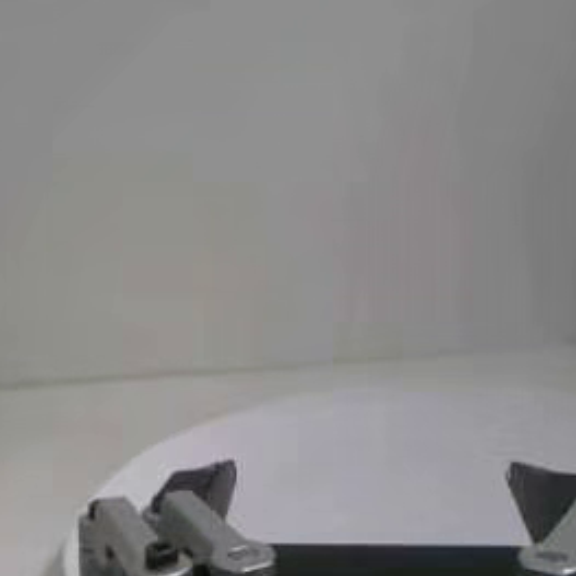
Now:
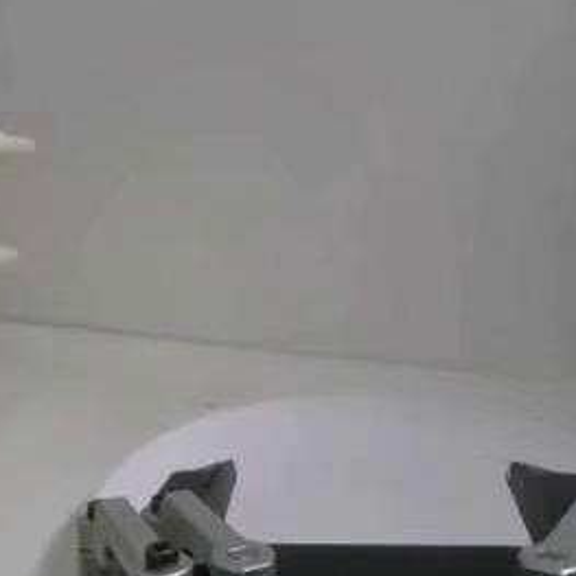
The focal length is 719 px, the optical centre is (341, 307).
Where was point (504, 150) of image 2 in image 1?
[432, 135]
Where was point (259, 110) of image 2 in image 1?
[191, 141]
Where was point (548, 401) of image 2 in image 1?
[521, 367]
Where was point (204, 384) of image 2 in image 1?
[183, 412]
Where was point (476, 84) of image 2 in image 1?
[393, 78]
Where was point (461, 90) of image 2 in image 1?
[380, 86]
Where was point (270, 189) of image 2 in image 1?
[216, 214]
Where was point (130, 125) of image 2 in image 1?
[70, 179]
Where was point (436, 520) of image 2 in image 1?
[419, 489]
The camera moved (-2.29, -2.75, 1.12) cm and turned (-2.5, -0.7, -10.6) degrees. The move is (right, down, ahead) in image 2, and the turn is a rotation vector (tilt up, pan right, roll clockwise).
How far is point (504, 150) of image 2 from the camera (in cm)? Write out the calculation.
Match in image 1: (432, 135)
Lens distortion: small
Without the rotation = (432, 135) rotated by (2.5, 0.7, 10.6) degrees = (475, 122)
Parallax in x = 475 - 504 = -29 px
Pixels from centre = 475 - 341 = 134 px
Depth = (focal length * move right - pixels from centre * move ahead) / parallax = (719 * (-2.29) - 134 * 1.12) / (-29) = (-1646.51 - 150.08) / (-29) = -1796.59 / (-29) = 62.0 cm
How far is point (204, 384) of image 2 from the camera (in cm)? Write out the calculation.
Match in image 1: (183, 412)
Lens distortion: small
Without the rotation = (183, 412) rotated by (2.5, 0.7, 10.6) degrees = (179, 350)
Parallax in y = 350 - 384 = -34 px
Pixels from centre = 350 - 307 = 43 px
Depth = (focal length * move down - pixels from centre * move ahead) / parallax = (719 * (-2.75) - 43 * 1.12) / (-34) = (-1977.25 - 48.16) / (-34) = -2025.41 / (-34) = 59.6 cm
